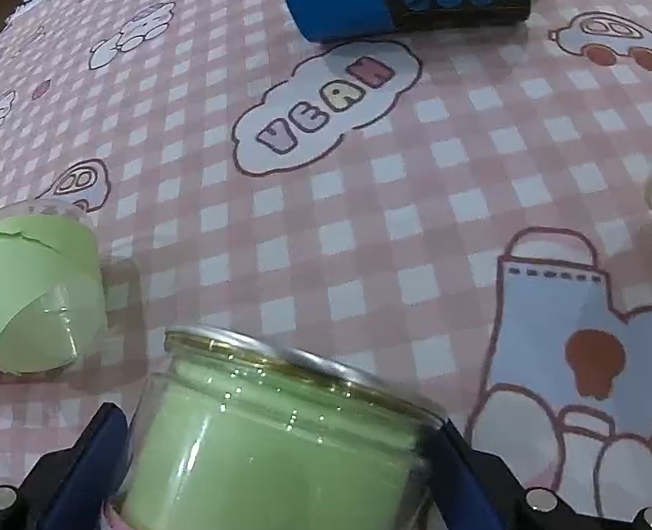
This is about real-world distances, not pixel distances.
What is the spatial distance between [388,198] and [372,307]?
42 mm

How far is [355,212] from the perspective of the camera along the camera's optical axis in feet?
0.528

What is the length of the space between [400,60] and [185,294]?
0.141m

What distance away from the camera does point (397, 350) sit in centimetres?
13.5

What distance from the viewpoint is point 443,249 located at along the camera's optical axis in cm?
14.5

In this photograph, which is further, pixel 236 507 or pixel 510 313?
pixel 510 313

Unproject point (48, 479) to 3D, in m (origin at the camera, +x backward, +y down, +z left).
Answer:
(-0.069, 0.043, 0.054)

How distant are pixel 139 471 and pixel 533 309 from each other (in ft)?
0.385

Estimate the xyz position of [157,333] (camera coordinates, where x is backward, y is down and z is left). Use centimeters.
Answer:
(-16.1, 2.6, 6.4)

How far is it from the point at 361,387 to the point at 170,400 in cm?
3.7

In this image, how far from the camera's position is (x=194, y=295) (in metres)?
0.164

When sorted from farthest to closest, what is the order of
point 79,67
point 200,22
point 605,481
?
point 79,67 > point 200,22 > point 605,481

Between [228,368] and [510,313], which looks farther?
[510,313]

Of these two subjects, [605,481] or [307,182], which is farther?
[307,182]

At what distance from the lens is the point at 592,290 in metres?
0.125

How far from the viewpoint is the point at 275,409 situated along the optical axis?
2.95 inches

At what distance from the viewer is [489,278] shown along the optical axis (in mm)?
137

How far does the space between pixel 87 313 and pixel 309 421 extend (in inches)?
4.51

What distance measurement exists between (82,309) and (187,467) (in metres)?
0.101

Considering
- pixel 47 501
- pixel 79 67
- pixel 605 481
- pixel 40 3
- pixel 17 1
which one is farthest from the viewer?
pixel 17 1

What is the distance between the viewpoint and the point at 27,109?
0.294 m

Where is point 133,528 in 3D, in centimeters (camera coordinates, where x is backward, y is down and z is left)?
(-7.0, 5.1, 3.6)

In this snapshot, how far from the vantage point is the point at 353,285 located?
0.148m
